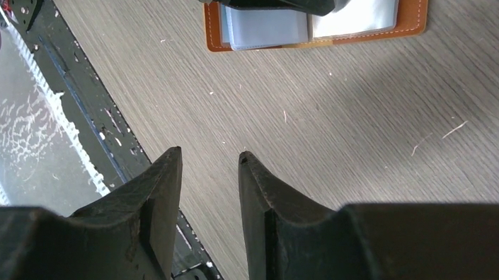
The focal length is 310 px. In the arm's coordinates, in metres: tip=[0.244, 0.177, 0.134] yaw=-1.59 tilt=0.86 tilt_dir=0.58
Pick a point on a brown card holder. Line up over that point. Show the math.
Brown card holder: at (411, 23)
Where the gripper would land: (294, 116)
Gap right in the picture: about 0.076 m
Gap up in the picture: about 0.068 m
Picture right, in the arm's axes = (cos(yaw), sin(yaw)) = (cos(-1.59), sin(-1.59)) = (-0.019, -1.000)
Picture up, in the arm's axes = (-sin(yaw), cos(yaw)) = (1.000, -0.019)
Move = gap right * picture right + gap up * picture up = 0.076 * (-0.019, -1.000) + 0.068 * (1.000, -0.019) = (0.067, -0.077) m
Goal = tip + move = (0.244, 0.177) + (0.067, -0.077) = (0.311, 0.100) m
Length of the move = sqrt(0.067^2 + (-0.077)^2) = 0.102 m
Lined up already (within 0.02 m)? 0.102 >= 0.02, so no
